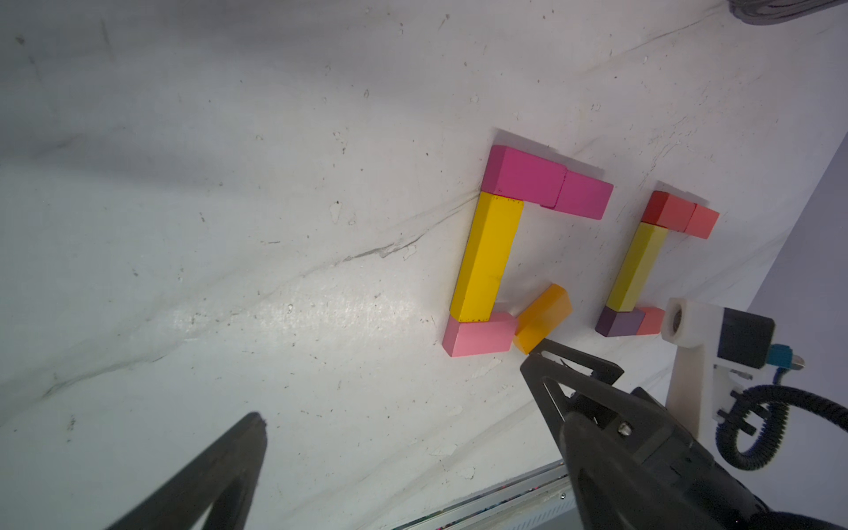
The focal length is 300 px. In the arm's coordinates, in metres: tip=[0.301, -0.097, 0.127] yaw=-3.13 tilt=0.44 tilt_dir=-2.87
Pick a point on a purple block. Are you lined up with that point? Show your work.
Purple block: pixel (619, 323)
Where the gripper would land: (346, 289)
Gap right in the picture: about 0.283 m
Gap up in the picture: about -0.092 m
Picture right, in the arm's axes = (cos(yaw), sin(yaw)) = (cos(-3.13), sin(-3.13)) = (-1.000, -0.012)
Picture up, in the arm's axes = (-sin(yaw), cos(yaw)) = (0.012, -1.000)
Move = gap right * picture right + gap up * picture up = 0.283 * (-1.000, -0.012) + (-0.092) * (0.012, -1.000) = (-0.284, 0.089) m
Goal = tip + move = (0.301, -0.097) + (-0.284, 0.089) = (0.017, -0.008) m
Length of the move = sqrt((-0.284)^2 + 0.089^2) = 0.298 m
Lined up (within 0.02 m)? 0.298 >= 0.02, so no
